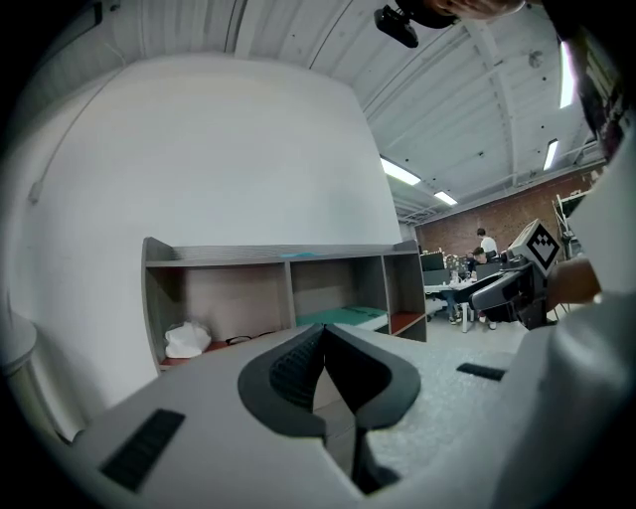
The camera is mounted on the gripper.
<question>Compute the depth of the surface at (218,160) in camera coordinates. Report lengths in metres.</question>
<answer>0.401 metres</answer>
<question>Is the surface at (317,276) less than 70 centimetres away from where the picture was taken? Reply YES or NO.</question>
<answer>YES</answer>
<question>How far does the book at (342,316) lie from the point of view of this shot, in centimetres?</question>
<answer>41.6 centimetres</answer>
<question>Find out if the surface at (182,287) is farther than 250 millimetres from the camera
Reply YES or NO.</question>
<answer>YES</answer>
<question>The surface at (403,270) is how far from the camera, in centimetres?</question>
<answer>64.2 centimetres</answer>
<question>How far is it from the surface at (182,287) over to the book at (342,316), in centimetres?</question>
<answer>45.5 centimetres</answer>
